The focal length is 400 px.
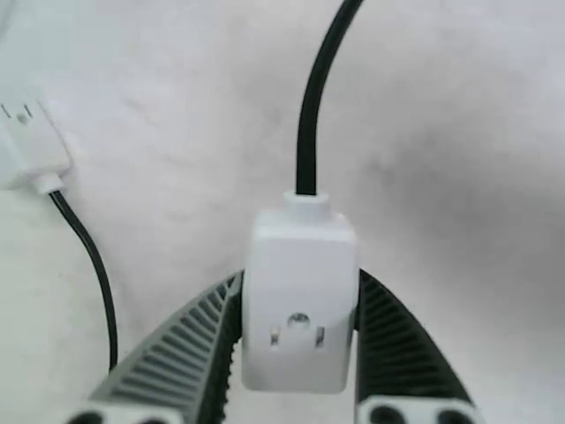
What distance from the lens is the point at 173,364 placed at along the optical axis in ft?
0.28

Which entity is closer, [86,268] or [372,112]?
[372,112]

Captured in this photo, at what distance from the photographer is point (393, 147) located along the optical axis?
0.17 meters

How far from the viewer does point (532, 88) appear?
15.5 cm

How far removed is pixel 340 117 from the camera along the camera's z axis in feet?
0.56

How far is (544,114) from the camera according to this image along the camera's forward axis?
156 millimetres

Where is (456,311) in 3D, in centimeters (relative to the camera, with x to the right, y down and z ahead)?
(7.5, 4.3, 17.3)

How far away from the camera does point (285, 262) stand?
108 mm

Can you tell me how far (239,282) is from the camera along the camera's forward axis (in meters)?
0.12

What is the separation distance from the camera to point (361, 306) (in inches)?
4.37

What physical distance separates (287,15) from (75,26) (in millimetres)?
103

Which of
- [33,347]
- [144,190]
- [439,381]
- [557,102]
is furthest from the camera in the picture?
[33,347]

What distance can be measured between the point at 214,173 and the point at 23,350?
6.08 inches

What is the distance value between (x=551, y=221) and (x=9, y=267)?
0.27 metres

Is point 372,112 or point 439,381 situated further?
point 372,112

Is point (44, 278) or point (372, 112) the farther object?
point (44, 278)

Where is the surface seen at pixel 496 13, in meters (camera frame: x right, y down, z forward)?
(0.083, -0.076, 0.154)

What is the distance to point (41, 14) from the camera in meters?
0.19

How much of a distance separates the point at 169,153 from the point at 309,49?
0.262 ft

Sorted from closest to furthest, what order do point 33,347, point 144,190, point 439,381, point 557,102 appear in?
point 439,381 → point 557,102 → point 144,190 → point 33,347

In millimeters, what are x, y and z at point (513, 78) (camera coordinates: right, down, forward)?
(90, -52, 156)
